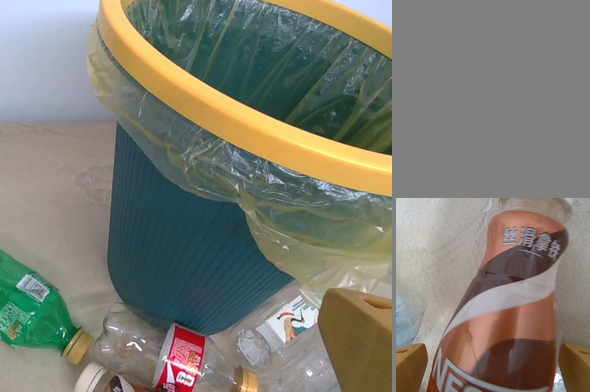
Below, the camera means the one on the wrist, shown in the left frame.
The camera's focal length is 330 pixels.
Looking through the camera, the red-label bottle @ (178, 358) is about 11.7 inches away.
The left-right offset of the green bottle @ (17, 303) with respect to the end effector is 5.3 inches left.
I need to move sideways to line up with the red-label bottle @ (178, 358), and the move is 1.0 inches right.
The approach depth from the fingertips to the green bottle @ (17, 303) is about 6.9 inches.
